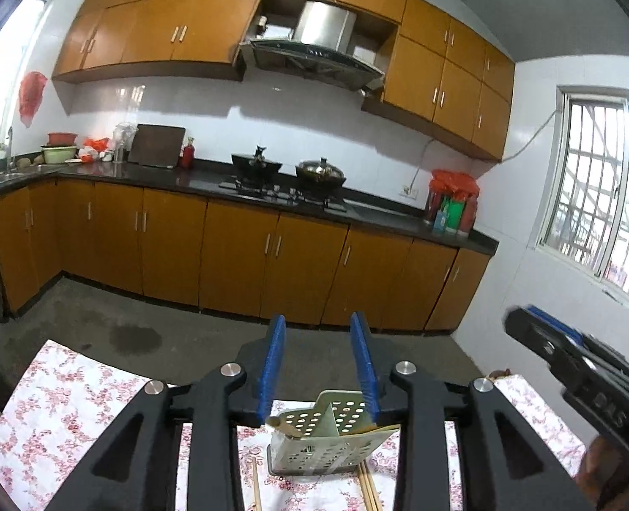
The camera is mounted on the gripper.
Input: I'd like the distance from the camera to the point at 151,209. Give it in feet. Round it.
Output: 4 feet.
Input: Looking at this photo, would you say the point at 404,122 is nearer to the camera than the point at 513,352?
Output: Nope.
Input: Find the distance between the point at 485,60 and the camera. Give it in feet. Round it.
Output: 4 feet.
